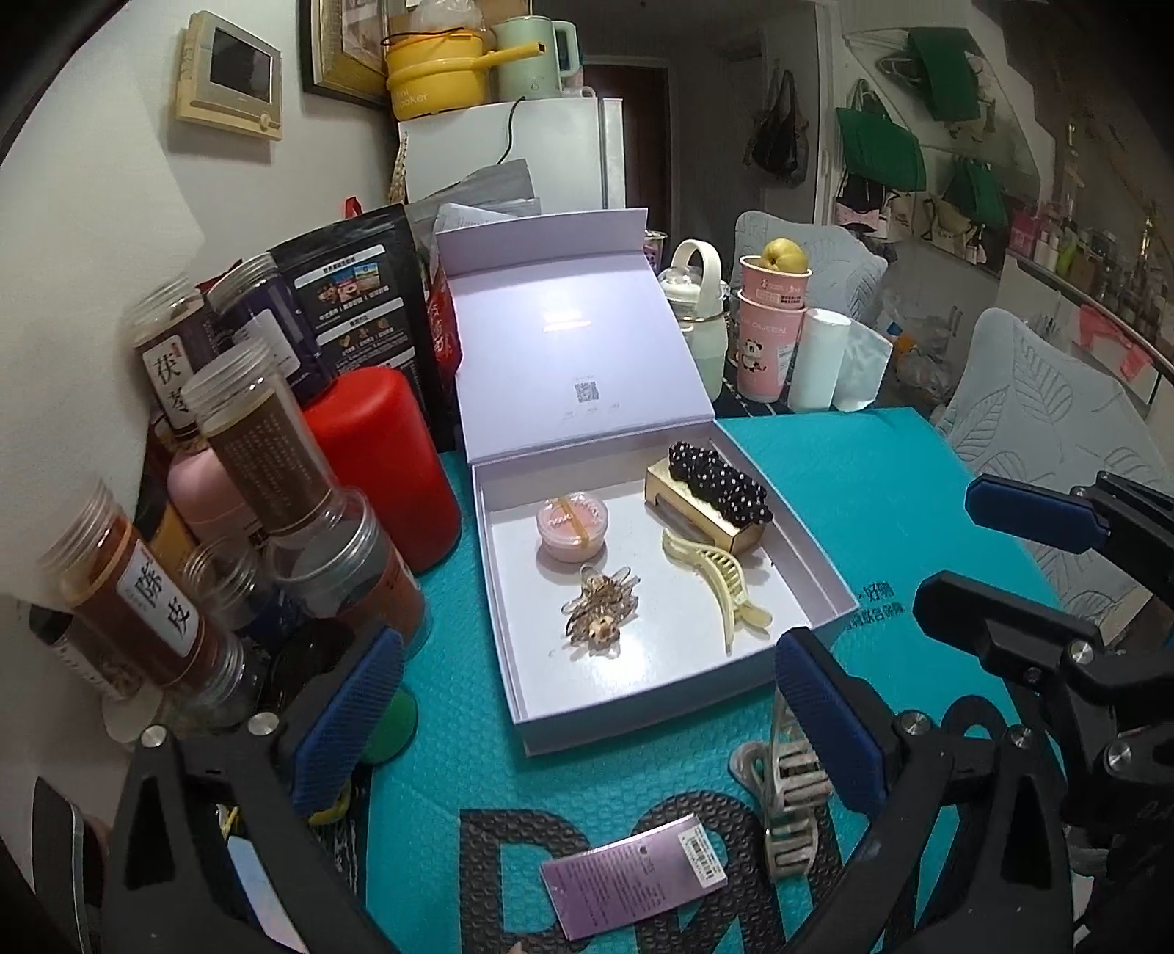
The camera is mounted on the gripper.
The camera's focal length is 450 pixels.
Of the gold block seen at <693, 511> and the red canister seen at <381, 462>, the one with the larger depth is the gold block.
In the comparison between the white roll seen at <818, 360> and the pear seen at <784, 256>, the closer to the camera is the pear.
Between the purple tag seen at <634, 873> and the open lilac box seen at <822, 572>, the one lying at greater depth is the open lilac box.
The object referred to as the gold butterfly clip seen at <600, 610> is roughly 6.3cm long.
